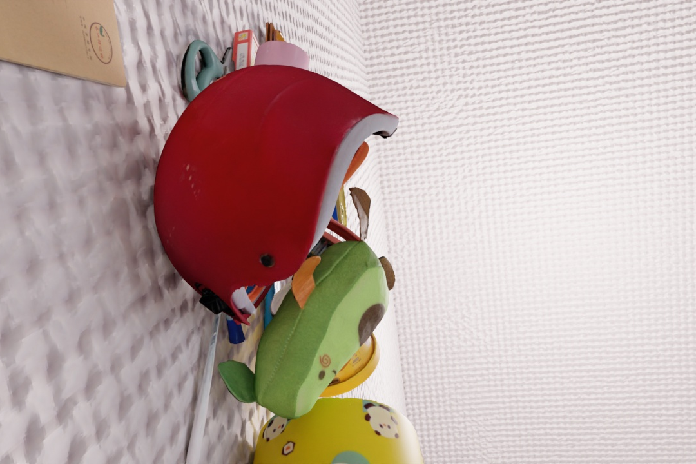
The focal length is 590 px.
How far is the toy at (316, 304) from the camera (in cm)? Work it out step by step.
Endpoints: (369, 199), (228, 389)
Real size ≈ 24.1 cm
Size in pixels = √((369 - 228)² + (389 - 199)²) = 237 px
Distance = focal length × real size / size in pixels = 590 × 24.1 / 237 = 60.0 cm
